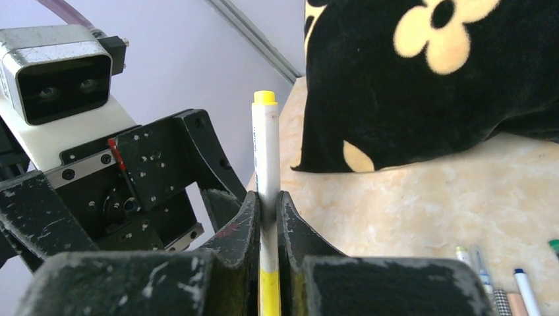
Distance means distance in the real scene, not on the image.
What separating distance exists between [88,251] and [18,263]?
523 millimetres

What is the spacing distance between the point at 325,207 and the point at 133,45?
0.51 metres

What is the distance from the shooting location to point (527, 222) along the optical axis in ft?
0.99

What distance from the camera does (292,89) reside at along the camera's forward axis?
0.87 meters

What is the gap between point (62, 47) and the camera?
132 millimetres

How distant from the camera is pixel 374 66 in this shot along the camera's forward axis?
1.150 feet

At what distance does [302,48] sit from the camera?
75.9 centimetres

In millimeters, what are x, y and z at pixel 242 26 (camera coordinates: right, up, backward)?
(-96, 348, -737)

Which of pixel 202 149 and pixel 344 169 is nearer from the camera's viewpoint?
pixel 202 149

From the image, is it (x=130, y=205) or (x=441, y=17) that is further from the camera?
(x=441, y=17)

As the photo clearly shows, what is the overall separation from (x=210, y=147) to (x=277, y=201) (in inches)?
3.05

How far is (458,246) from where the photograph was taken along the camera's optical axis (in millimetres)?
336

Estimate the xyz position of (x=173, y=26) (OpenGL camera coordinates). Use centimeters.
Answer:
(-24.2, 30.5, -64.3)

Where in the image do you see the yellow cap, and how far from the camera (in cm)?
[268,289], 13.8 cm

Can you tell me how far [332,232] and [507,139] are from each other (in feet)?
0.89

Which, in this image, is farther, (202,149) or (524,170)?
(524,170)

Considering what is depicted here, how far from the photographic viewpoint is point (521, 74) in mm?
256

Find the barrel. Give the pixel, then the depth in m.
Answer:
(265, 151), 0.138 m

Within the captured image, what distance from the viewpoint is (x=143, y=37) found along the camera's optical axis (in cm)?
60.3
